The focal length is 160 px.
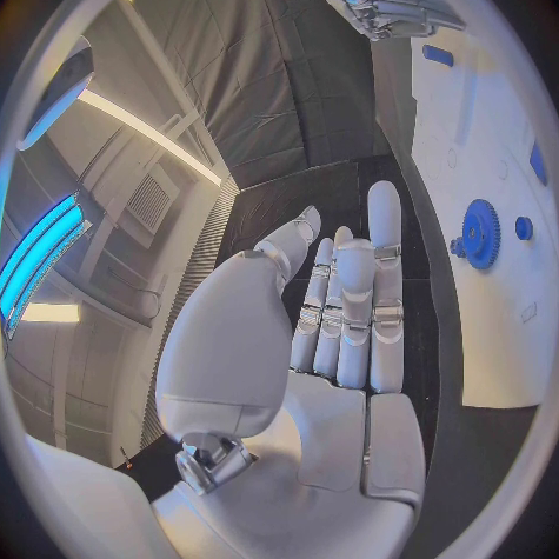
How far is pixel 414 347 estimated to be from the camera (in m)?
0.48

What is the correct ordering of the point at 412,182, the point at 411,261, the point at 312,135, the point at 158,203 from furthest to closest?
the point at 158,203 > the point at 312,135 > the point at 411,261 > the point at 412,182

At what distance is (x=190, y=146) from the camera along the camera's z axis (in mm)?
1984

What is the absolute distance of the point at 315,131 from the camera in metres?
0.94

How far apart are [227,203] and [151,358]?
1.44m

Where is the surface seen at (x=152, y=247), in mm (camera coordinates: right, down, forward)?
(-1547, -310, 1572)

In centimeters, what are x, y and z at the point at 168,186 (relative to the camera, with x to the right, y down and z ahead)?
(-148.9, -100.0, 171.3)

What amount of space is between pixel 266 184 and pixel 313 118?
2.043ft

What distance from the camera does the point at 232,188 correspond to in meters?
1.68

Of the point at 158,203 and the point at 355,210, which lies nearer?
the point at 355,210

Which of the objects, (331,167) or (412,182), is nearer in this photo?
(412,182)

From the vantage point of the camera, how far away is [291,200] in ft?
3.55

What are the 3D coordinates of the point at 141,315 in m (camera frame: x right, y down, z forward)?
(-1.458, 0.308, 1.307)

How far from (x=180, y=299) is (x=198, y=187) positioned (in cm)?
155.3

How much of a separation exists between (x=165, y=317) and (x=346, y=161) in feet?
6.17

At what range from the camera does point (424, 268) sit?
22.13 inches

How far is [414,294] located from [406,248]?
19.3cm

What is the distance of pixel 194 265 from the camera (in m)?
1.35

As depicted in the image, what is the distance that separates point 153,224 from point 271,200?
4.999 ft

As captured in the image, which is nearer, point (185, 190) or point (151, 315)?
point (151, 315)

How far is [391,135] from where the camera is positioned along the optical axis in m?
0.33

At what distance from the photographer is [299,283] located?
77.8cm

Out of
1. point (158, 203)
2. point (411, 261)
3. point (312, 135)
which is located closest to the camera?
point (411, 261)
